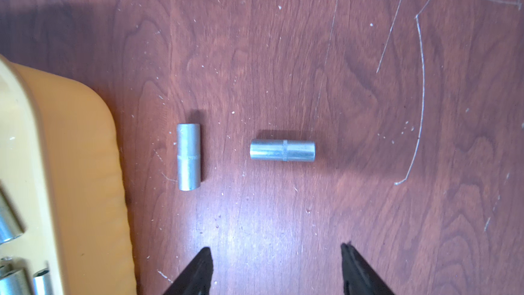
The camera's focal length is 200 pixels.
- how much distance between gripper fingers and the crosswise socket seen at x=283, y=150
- 6.9 cm
